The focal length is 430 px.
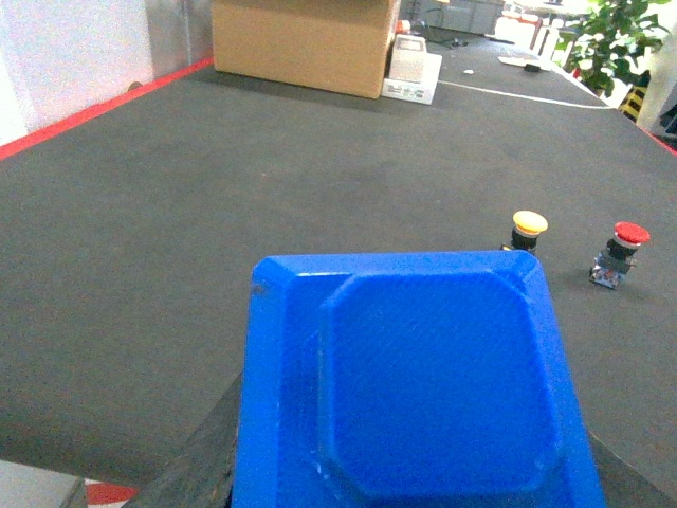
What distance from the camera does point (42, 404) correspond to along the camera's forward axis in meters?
0.34

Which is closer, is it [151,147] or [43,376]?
[43,376]

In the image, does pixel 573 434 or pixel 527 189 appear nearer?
pixel 573 434

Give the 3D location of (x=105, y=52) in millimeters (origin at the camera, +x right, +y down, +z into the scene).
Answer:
(-499, -437, 875)

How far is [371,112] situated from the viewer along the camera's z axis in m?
1.05

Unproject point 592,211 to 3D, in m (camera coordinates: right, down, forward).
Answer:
(0.430, -0.094, 0.751)

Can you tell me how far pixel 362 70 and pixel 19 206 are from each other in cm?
84.5

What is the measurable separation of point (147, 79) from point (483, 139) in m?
0.82

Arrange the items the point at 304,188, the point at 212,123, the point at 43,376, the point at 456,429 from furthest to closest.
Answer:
1. the point at 212,123
2. the point at 304,188
3. the point at 43,376
4. the point at 456,429

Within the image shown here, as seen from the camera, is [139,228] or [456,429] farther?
[139,228]

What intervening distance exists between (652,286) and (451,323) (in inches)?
24.96

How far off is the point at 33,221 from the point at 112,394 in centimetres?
30.4

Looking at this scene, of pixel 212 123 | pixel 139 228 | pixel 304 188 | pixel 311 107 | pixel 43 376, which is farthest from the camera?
pixel 311 107

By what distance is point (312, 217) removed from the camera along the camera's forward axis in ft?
2.01

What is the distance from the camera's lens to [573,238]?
2.135ft

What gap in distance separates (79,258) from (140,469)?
0.882 feet

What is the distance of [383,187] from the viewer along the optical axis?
0.72m

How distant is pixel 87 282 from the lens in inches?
17.70

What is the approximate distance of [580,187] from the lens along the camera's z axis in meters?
0.83

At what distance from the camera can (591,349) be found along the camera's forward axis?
1.489 ft

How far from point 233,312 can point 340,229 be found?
21.3cm

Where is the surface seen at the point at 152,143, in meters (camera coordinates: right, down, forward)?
(-0.347, -0.215, 0.758)

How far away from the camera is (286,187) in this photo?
679mm
